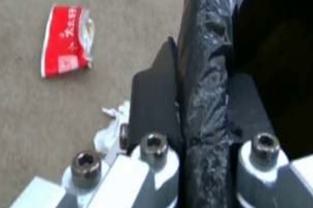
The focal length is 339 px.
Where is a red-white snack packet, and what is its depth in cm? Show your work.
Location: (66, 39)
Edges: (64, 73), (71, 6)
Span in the image = sqrt((71 - 64)^2 + (73 - 6)^2) = 67 px
Actual span: about 14.4 cm
Depth = focal length * actual span / span in the image = 339 * 14.4 / 67 = 72.9 cm
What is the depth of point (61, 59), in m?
0.649
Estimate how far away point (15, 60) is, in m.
0.646
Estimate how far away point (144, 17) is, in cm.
86.7
